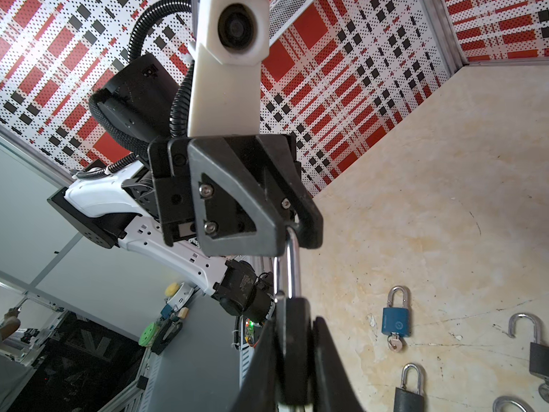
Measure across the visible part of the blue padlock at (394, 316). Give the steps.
True size ≈ 7.5 cm
Endpoints: (394, 286), (395, 337)
Size in pixels = √((395 − 394)² + (337 − 286)²) = 51 px
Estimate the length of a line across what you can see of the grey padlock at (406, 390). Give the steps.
True size ≈ 3.1 cm
Endpoints: (395, 390), (422, 390)
Size in pixels = 422 − 395 = 27 px
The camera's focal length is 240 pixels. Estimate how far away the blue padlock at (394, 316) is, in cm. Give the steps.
Depth = focal length × true size ÷ size in pixels = 240 × 7.5 ÷ 51 = 35.3 cm
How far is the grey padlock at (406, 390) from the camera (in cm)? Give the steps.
Depth = focal length × true size ÷ size in pixels = 240 × 3.1 ÷ 27 = 27.6 cm
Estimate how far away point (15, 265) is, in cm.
75.9
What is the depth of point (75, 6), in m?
0.53
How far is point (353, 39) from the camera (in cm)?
65.7
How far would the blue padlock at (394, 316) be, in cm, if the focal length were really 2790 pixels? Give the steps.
Depth = focal length × true size ÷ size in pixels = 2790 × 7.5 ÷ 51 = 410.3 cm
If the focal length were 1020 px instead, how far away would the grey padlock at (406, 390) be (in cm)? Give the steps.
Depth = focal length × true size ÷ size in pixels = 1020 × 3.1 ÷ 27 = 117.1 cm
